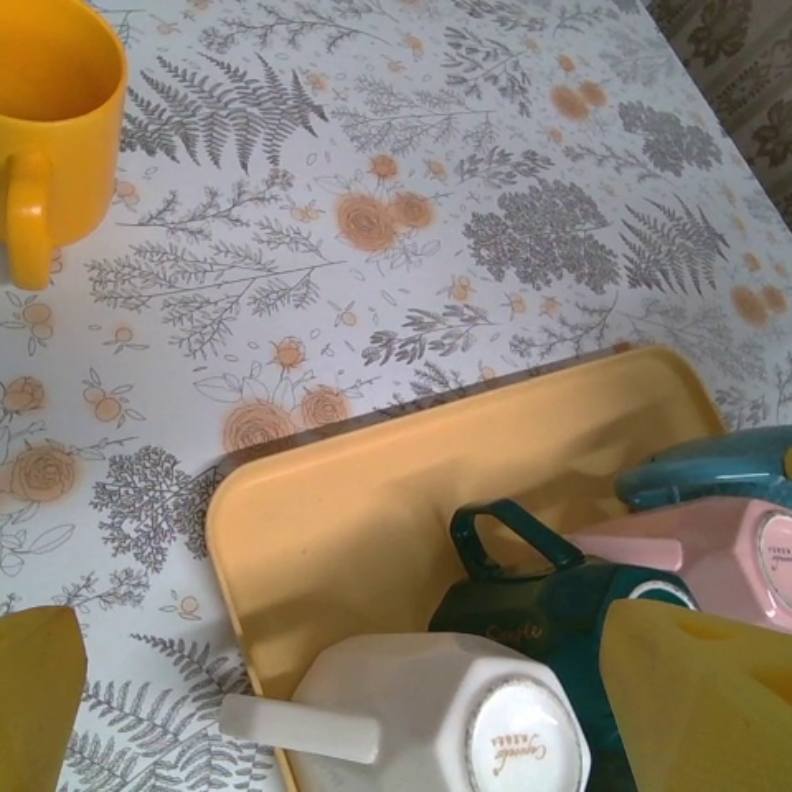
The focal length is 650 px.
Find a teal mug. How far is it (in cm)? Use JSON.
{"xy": [546, 614], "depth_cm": 26.0}
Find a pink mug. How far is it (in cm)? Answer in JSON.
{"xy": [748, 556], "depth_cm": 27.9}
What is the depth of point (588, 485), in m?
0.405
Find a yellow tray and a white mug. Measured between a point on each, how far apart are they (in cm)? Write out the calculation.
Yellow tray: pixel (330, 548), depth ≈ 32.6 cm
White mug: pixel (418, 710), depth ≈ 21.1 cm
Difference in the image plane ≈ 3.9 cm
Depth difference = 32.6 - 21.1 = 11.5 cm
Straight-line distance = sqrt(difference in the image plane^2 + depth difference^2) = sqrt(3.9^2 + 11.5^2) = 12.1 cm
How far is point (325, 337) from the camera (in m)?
0.379
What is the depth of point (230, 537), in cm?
30.8
